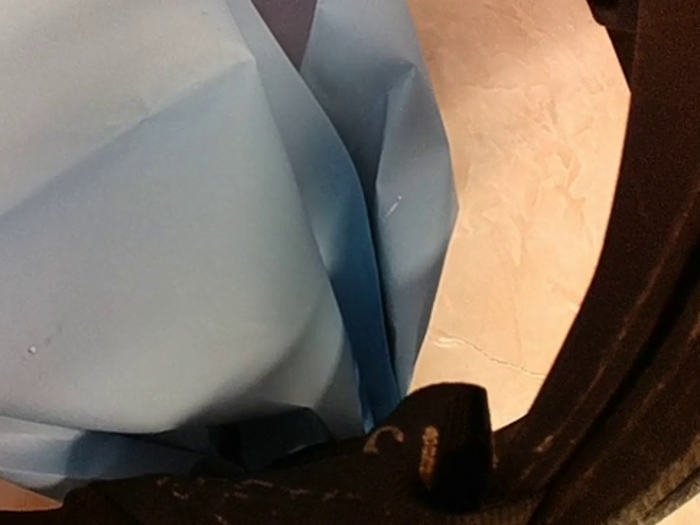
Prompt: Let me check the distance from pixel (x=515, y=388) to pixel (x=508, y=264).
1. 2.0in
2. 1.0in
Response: 1.

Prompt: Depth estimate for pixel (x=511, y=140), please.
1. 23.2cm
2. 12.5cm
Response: 1.

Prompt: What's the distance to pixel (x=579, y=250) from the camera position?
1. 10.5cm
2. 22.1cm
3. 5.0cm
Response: 2.

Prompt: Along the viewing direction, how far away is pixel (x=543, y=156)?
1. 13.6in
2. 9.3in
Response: 2.

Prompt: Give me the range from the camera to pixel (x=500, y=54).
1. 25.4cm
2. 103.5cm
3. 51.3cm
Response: 1.

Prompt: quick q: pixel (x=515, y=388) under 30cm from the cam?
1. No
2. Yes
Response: 2.

